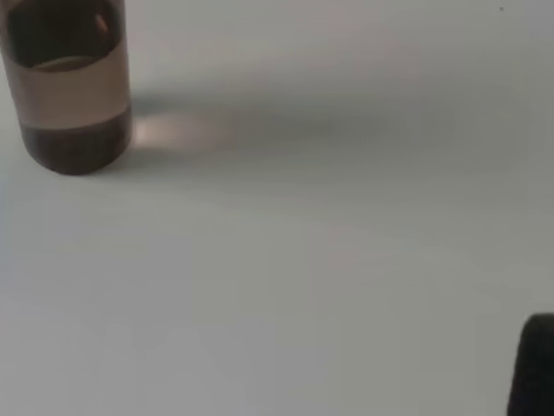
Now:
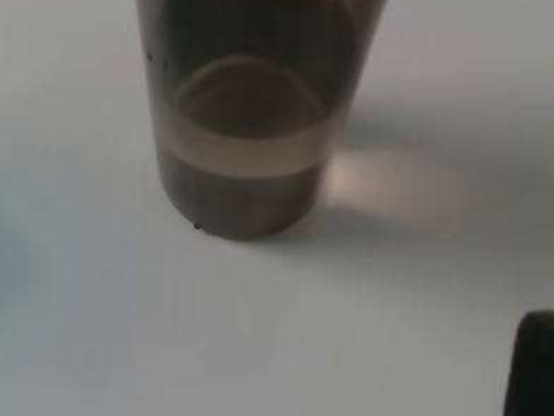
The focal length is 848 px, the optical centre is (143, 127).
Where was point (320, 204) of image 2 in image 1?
[132, 145]
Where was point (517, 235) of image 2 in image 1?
[257, 144]
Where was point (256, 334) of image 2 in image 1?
[101, 224]
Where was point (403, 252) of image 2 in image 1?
[188, 165]
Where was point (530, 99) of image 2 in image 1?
[257, 72]
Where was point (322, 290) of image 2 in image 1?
[140, 193]
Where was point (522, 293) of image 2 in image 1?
[262, 174]
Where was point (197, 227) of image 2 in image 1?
[55, 171]
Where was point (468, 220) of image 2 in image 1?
[226, 141]
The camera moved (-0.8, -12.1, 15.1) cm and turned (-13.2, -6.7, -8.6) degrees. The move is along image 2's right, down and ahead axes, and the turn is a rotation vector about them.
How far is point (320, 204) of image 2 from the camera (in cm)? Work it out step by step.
Same point in image 1: (132, 145)
Lens distortion: small
Corrected for the turn = (132, 145) rotated by (13.2, 6.7, 8.6) degrees = (245, -47)
Parallax in y = -47 − 204 = -251 px
Pixels from centre = -47 − 127 = -174 px
Depth = (focal length × move down − pixels from centre × move ahead) ÷ parallax = (848 × (-12.1) − (-174) × 15.1) ÷ (-251) = (-10260.8 − (-2627.4)) ÷ (-251) = -7633.4 ÷ (-251) = 30.4 cm
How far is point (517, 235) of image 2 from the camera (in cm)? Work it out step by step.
Same point in image 1: (257, 144)
Lens distortion: small
Corrected for the turn = (257, 144) rotated by (13.2, 6.7, 8.6) degrees = (375, -30)
Parallax in y = -30 − 235 = -265 px
Pixels from centre = -30 − 127 = -157 px
Depth = (focal length × move down − pixels from centre × move ahead) ÷ parallax = (848 × (-12.1) − (-157) × 15.1) ÷ (-265) = (-10260.8 − (-2370.7)) ÷ (-265) = -7890.1 ÷ (-265) = 29.8 cm
